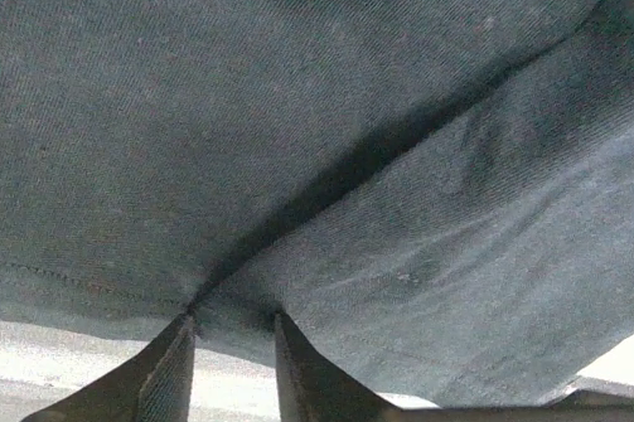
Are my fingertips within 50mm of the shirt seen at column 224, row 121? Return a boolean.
False

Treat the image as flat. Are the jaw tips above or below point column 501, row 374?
Above

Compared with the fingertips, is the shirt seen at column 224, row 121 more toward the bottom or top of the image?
Top

